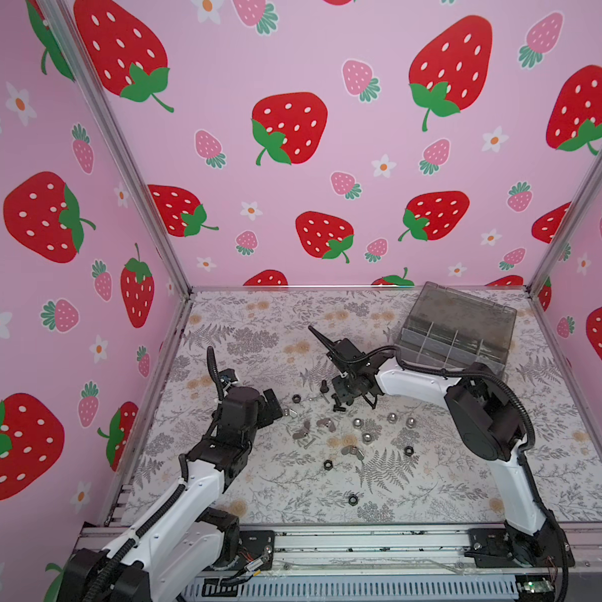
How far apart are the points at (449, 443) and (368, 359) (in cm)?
32.8
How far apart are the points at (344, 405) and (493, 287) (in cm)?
70.0
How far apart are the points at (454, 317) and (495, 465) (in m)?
0.644
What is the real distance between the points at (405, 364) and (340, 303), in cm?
55.8
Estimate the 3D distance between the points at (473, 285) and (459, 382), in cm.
78.4
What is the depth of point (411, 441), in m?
0.904
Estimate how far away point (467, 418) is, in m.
0.541
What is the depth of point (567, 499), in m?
0.819
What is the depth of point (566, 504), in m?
0.814
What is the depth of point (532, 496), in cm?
61.5
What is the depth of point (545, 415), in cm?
94.5
